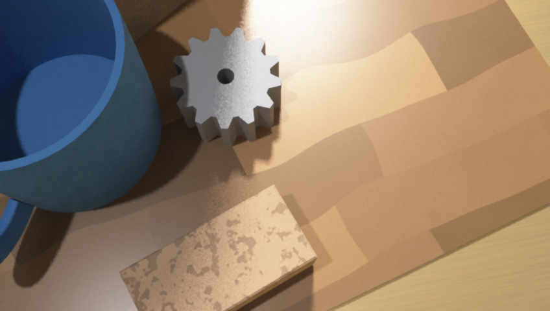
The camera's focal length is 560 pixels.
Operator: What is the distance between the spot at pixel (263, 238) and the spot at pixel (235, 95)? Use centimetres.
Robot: 6.1
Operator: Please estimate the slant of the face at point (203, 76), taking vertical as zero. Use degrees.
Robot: 90
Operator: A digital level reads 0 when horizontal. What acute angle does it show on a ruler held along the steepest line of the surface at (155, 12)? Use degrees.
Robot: 90
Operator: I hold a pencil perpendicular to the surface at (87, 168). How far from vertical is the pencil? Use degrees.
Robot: 89
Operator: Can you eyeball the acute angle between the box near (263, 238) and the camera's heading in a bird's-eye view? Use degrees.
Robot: 60
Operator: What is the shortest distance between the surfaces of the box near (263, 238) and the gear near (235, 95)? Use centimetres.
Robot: 2.8
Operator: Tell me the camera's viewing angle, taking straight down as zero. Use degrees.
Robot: 17
